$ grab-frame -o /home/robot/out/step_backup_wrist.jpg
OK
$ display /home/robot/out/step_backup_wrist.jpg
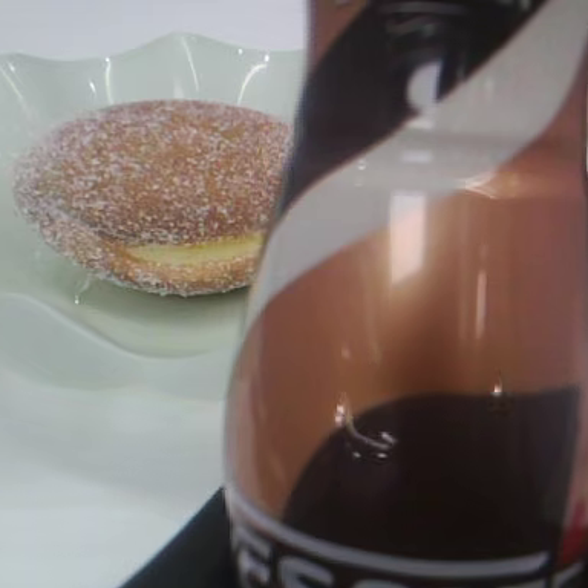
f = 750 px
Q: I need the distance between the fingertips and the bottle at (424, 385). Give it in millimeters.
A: 51 millimeters
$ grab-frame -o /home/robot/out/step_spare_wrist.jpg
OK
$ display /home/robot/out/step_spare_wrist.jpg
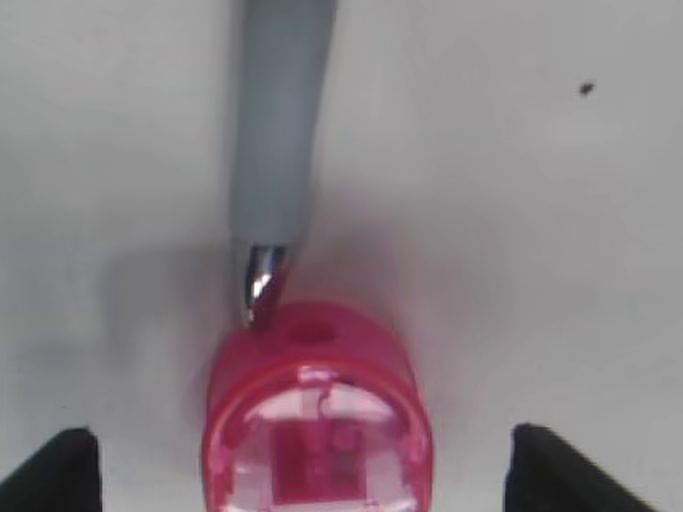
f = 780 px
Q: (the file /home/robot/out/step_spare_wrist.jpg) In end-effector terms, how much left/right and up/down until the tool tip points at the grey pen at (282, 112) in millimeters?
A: 3 millimeters left; 56 millimeters up
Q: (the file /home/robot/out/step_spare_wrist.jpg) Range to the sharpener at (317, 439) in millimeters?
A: 116 millimeters
